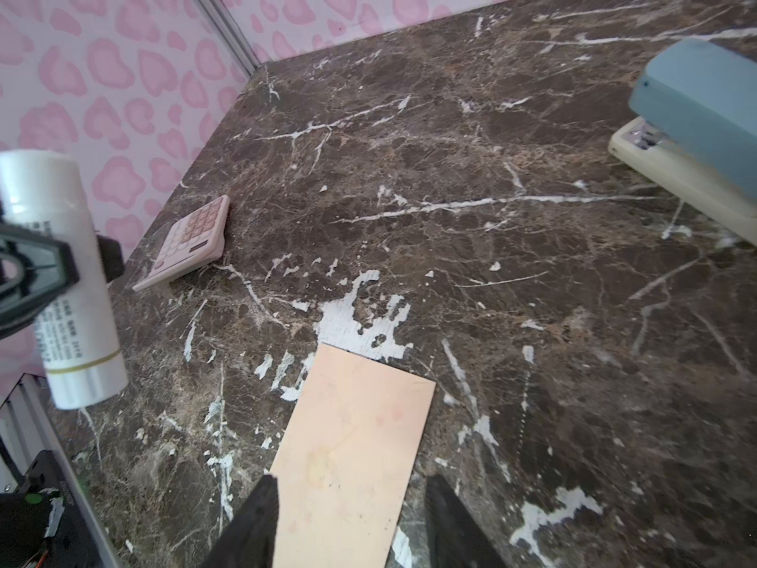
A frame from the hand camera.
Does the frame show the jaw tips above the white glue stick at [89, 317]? Nope.
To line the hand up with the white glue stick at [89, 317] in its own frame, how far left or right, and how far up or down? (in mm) The alignment correction needed for the white glue stick at [89, 317] in the tool frame is 99 mm to the left and 21 mm up.
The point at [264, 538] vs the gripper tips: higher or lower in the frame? In the frame, the point at [264, 538] appears lower than the gripper tips.
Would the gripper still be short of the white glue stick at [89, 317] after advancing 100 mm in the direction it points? Nope.
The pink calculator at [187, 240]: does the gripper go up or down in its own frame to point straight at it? In gripper coordinates, pointing straight at the pink calculator at [187, 240] requires the gripper to move down.
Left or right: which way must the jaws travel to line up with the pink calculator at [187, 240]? To line up with the pink calculator at [187, 240], the gripper must shift left.
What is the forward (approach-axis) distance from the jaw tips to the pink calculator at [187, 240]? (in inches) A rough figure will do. To be level with the pink calculator at [187, 240], the gripper must still advance 14 in.
